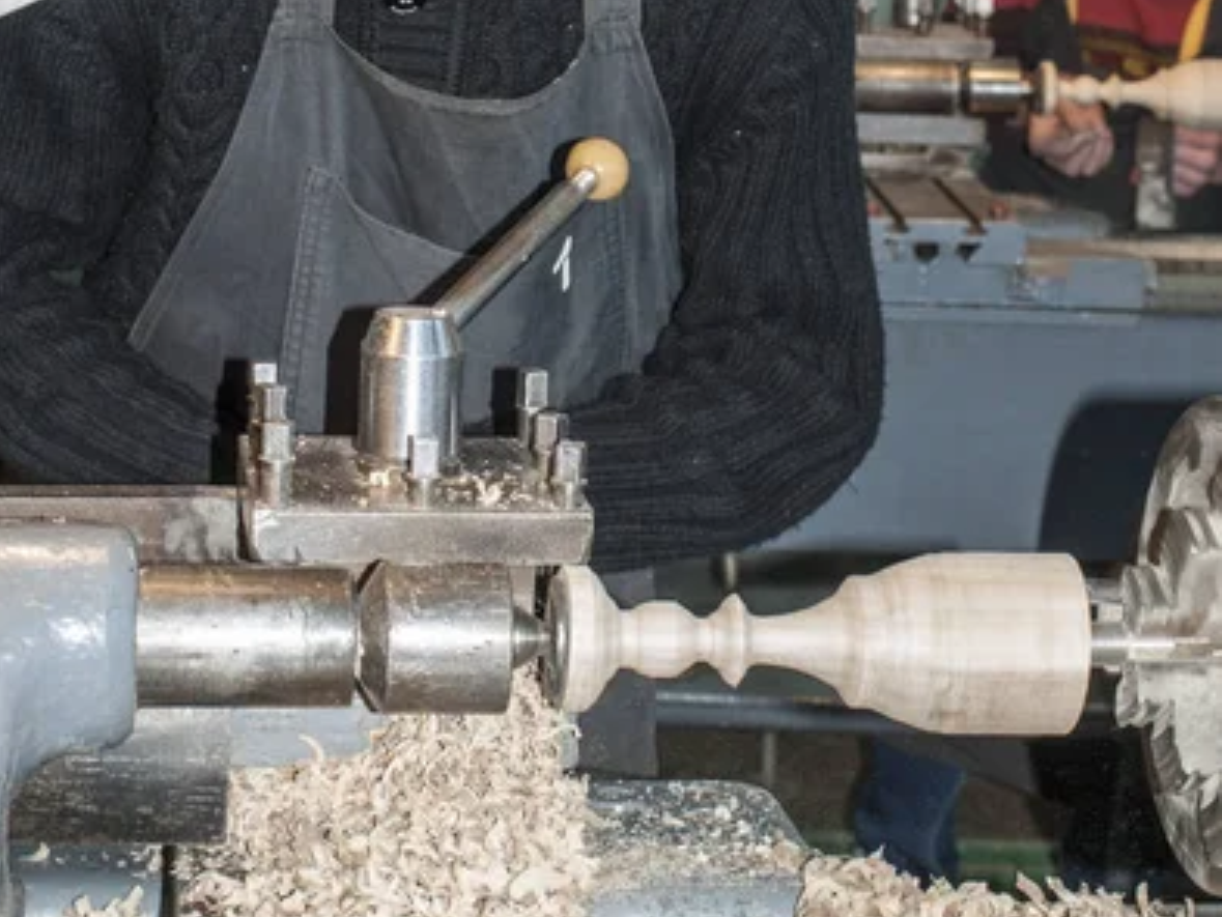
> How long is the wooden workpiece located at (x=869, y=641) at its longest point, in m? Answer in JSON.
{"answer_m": 0.21}
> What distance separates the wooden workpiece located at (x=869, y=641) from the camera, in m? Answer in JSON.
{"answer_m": 1.43}
